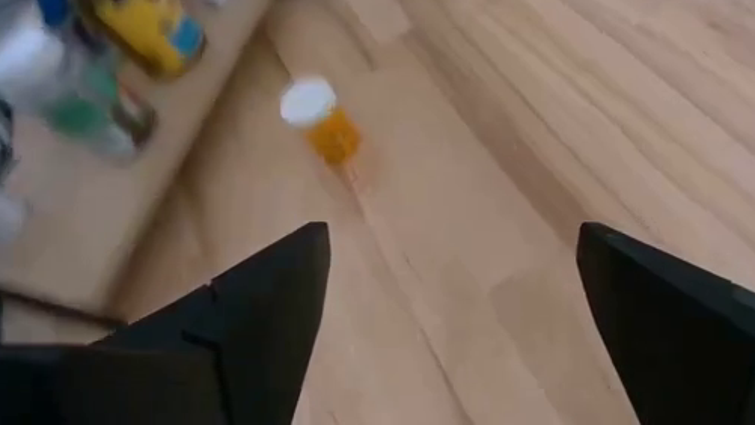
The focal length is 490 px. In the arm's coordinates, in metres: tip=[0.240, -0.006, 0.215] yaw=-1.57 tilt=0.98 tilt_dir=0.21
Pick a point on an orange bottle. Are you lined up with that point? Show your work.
Orange bottle: pixel (320, 125)
Going straight down, the gripper lands at: (544, 390)
Error right in the picture ≈ -0.139 m
Error up in the picture ≈ 0.183 m
Picture right, in the arm's axes = (cos(yaw), sin(yaw)) = (cos(-1.57), sin(-1.57)) = (0.001, -1.000)
Picture up, in the arm's axes = (-sin(yaw), cos(yaw)) = (1.000, 0.001)
Move = error right × picture right + error up × picture up = -0.139 × (0.001, -1.000) + 0.183 × (1.000, 0.001) = (0.183, 0.139) m
New position = tip + move = (0.240, -0.006) + (0.183, 0.139) = (0.423, 0.133) m
Length of the move = √(0.183² + 0.139²) = 0.230 m
Lined up (within 0.02 m)? 0.230 ≥ 0.02, so no
